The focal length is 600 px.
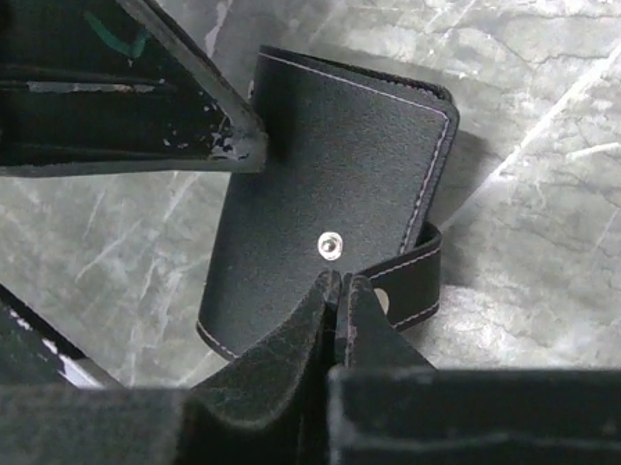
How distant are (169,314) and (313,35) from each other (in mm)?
130

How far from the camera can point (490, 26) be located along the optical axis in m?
0.174

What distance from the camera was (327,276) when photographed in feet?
0.472

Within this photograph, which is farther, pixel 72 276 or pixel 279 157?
pixel 72 276

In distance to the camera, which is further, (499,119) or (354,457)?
(499,119)

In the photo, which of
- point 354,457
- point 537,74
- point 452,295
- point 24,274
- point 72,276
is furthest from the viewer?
point 24,274

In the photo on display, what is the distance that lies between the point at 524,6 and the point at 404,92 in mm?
44

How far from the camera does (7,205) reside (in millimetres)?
314

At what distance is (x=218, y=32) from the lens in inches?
9.03

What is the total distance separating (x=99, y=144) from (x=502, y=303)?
0.418ft

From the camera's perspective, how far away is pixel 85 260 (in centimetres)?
28.6

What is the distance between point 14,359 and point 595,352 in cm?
28.2

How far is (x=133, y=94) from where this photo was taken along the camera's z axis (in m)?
0.172

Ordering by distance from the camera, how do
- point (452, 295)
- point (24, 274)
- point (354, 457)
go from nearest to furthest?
1. point (354, 457)
2. point (452, 295)
3. point (24, 274)

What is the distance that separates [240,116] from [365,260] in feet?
0.187

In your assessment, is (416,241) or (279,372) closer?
(279,372)

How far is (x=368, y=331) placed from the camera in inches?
4.00

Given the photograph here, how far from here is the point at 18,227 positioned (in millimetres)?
311

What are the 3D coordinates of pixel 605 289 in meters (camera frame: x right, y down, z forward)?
(0.084, 0.016, 0.164)

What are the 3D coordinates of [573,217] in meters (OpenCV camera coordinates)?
(0.076, -0.004, 0.167)

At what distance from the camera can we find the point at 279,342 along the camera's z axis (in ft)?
0.326

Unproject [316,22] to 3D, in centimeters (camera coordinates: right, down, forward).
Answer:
(0.3, -7.2, 20.6)
